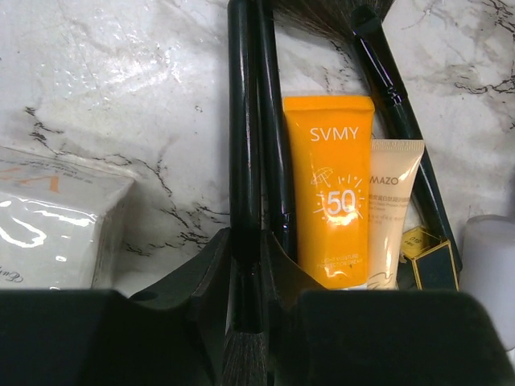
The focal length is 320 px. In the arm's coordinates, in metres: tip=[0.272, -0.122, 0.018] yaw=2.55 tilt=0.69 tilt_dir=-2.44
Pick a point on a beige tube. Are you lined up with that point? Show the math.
Beige tube: at (396, 158)
Where the gripper would land if lowered straight down: (245, 236)
Offset right in the image ~ 0.068 m
Offset up in the image ~ 0.037 m
Image right, in the arm's axes = (cos(yaw), sin(yaw)) = (cos(2.55), sin(2.55)) = (-0.830, 0.558)
Image up, in the arm's axes = (-sin(yaw), cos(yaw)) = (-0.558, -0.830)
Move = offset right * image right + offset up * image up = 0.068 * (-0.830, 0.558) + 0.037 * (-0.558, -0.830) = (-0.077, 0.007) m
Target = tip + move = (0.272, -0.122) + (-0.077, 0.007) = (0.195, -0.115) m
Distance to move = sqrt((-0.077)**2 + 0.007**2) = 0.077 m
Lined up (within 0.02 m)? 0.077 >= 0.02, so no
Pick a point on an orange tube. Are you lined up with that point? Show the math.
Orange tube: at (330, 128)
Where the gripper would land if lowered straight down: (245, 236)
Offset right in the image ~ 0.034 m
Offset up in the image ~ 0.051 m
Image right, in the arm's axes = (cos(yaw), sin(yaw)) = (cos(2.55), sin(2.55)) = (-0.830, 0.558)
Image up, in the arm's axes = (-sin(yaw), cos(yaw)) = (-0.558, -0.830)
Move = offset right * image right + offset up * image up = 0.034 * (-0.830, 0.558) + 0.051 * (-0.558, -0.830) = (-0.057, -0.023) m
Target = tip + move = (0.272, -0.122) + (-0.057, -0.023) = (0.215, -0.145) m
Distance to move = sqrt((-0.057)**2 + (-0.023)**2) = 0.061 m
Lined up (within 0.02 m)? 0.061 >= 0.02, so no
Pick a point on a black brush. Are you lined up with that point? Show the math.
Black brush: at (274, 140)
Where the gripper would land if lowered straight down: (245, 236)
Offset right in the image ~ 0.012 m
Offset up in the image ~ 0.045 m
Image right, in the arm's axes = (cos(yaw), sin(yaw)) = (cos(2.55), sin(2.55)) = (-0.830, 0.558)
Image up, in the arm's axes = (-sin(yaw), cos(yaw)) = (-0.558, -0.830)
Move = offset right * image right + offset up * image up = 0.012 * (-0.830, 0.558) + 0.045 * (-0.558, -0.830) = (-0.035, -0.031) m
Target = tip + move = (0.272, -0.122) + (-0.035, -0.031) = (0.237, -0.153) m
Distance to move = sqrt((-0.035)**2 + (-0.031)**2) = 0.047 m
Lined up (within 0.02 m)? 0.047 >= 0.02, so no
